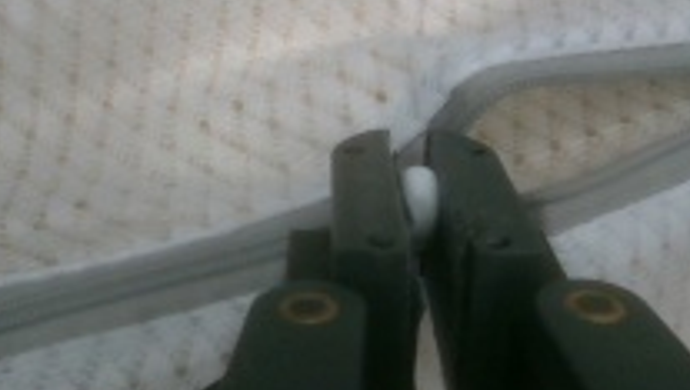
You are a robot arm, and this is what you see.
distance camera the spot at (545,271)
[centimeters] Around 8 centimeters
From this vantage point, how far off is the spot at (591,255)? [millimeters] Around 106 millimeters
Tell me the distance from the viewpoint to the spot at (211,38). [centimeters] Around 13 centimeters
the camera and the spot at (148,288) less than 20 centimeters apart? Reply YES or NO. YES
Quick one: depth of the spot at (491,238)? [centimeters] Around 8 centimeters
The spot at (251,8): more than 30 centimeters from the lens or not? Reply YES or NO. NO
